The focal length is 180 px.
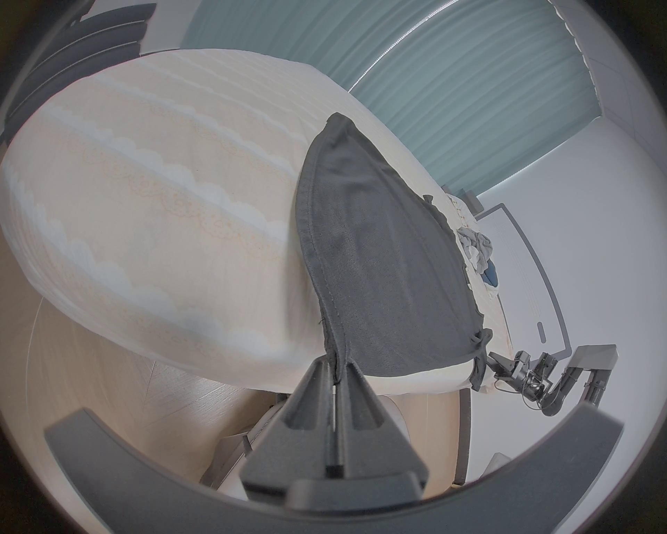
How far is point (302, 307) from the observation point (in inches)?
4.67

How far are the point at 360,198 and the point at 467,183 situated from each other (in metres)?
2.166

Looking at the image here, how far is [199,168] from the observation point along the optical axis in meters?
0.103

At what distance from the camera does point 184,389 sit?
307 millimetres

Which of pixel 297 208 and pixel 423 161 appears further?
pixel 423 161

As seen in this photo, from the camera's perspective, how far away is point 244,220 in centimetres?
11.4

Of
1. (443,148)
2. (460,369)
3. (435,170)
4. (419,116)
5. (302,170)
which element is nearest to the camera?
(302,170)

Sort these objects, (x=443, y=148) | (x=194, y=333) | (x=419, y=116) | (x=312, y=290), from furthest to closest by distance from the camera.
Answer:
(x=443, y=148)
(x=419, y=116)
(x=312, y=290)
(x=194, y=333)

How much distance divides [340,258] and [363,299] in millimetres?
42

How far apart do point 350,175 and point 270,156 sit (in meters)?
0.112

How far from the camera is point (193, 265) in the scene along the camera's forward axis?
0.085m

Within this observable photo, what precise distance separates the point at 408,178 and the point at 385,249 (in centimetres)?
45.2

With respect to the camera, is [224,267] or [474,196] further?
[474,196]

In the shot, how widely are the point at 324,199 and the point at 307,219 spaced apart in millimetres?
43

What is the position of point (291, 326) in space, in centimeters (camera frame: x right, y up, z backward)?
(-2.6, -3.8, -11.0)

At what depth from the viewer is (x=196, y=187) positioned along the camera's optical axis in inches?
3.85

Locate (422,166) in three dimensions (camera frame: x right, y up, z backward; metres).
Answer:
(0.670, 0.753, -1.162)

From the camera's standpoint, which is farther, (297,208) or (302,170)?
(302,170)

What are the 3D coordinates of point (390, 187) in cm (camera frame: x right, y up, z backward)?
(10.9, 14.9, -31.2)

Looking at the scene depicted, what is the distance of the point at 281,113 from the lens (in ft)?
0.692

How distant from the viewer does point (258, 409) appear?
0.402 metres

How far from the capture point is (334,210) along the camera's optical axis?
0.174m

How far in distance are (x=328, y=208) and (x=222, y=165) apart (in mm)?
101
